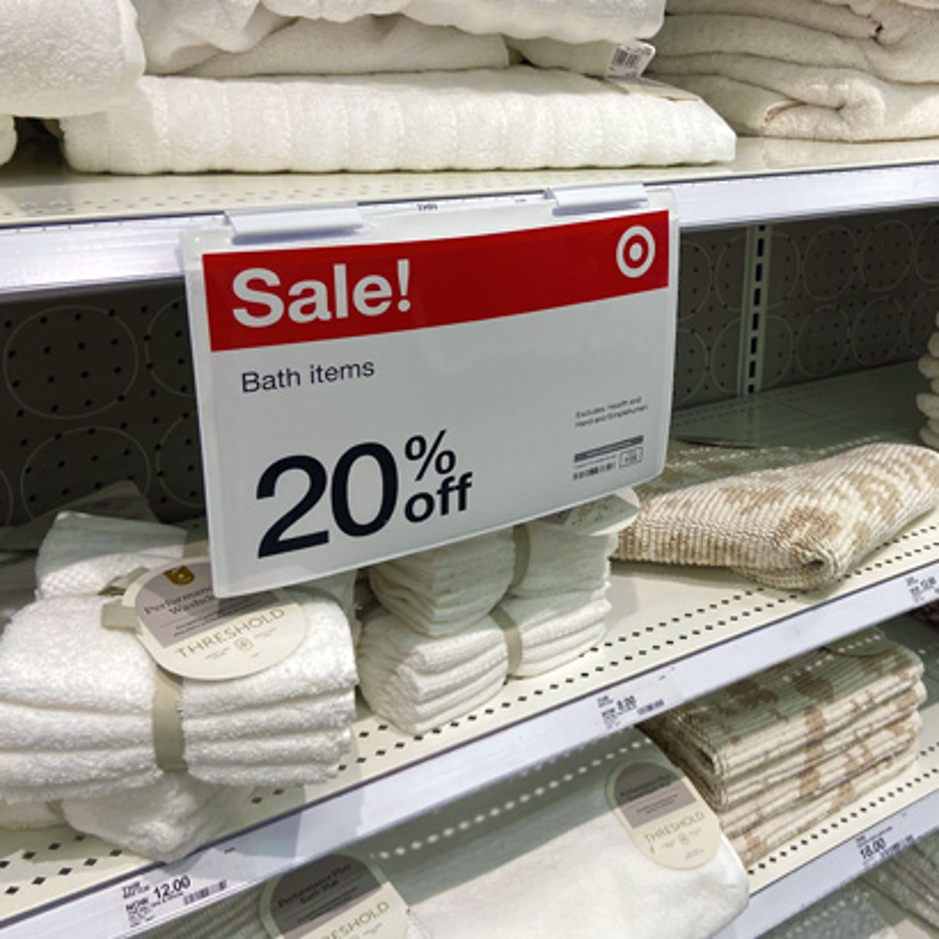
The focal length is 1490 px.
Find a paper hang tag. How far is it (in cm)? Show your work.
Pixel: (209, 624)
Endpoints: (106, 608), (298, 644)
Size in the image = sqrt((298 - 106)^2 + (644 - 608)^2) = 195 px
Actual size ≈ 8.8 cm
Depth = focal length * actual size / size in the image = 1490 * 8.8 / 195 = 67.2 cm
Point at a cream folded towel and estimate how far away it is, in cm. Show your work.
Pixel: (392, 124)
Endpoints: (62, 129), (722, 124)
Size in the image = sqrt((722 - 62)^2 + (129 - 124)^2) = 660 px
Actual size ≈ 32.6 cm
Depth = focal length * actual size / size in the image = 1490 * 32.6 / 660 = 73.6 cm
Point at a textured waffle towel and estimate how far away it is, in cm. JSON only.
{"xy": [782, 511], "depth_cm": 91.7}
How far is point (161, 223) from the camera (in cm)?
61.1
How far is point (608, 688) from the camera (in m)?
0.809
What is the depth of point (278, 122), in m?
0.705
